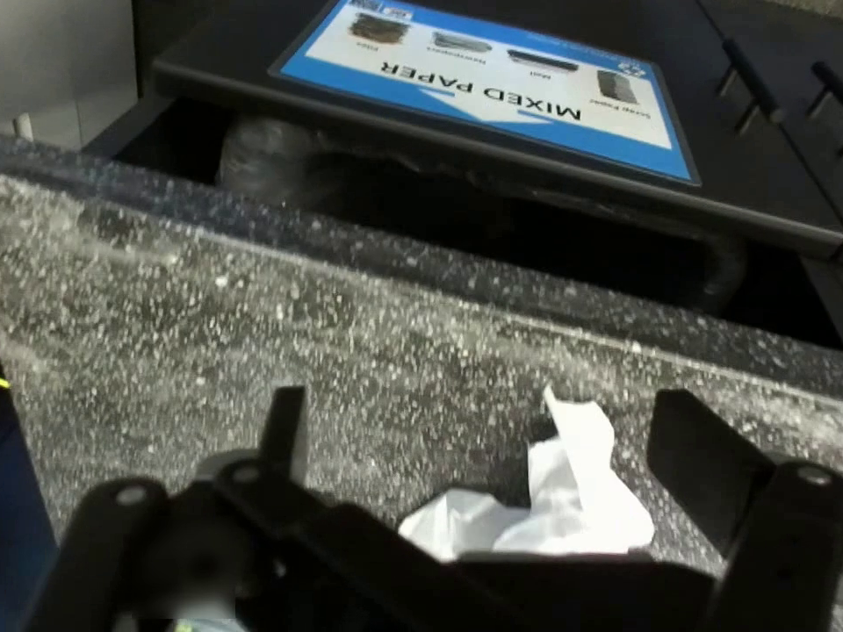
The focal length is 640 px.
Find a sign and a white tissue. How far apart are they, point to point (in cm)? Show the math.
Sign: at (493, 75), depth ~ 49.1 cm
White tissue: at (587, 516), depth ~ 24.8 cm
Difference in the image plane ~ 26.2 cm
Depth difference = 49.1 - 24.8 = 24.3 cm
Straight-line distance = sqrt(difference in the image plane**2 + depth difference**2) = sqrt(26.2**2 + 24.3**2) = 35.7 cm
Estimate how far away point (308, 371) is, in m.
0.313
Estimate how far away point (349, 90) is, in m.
0.431
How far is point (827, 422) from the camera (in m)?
0.269
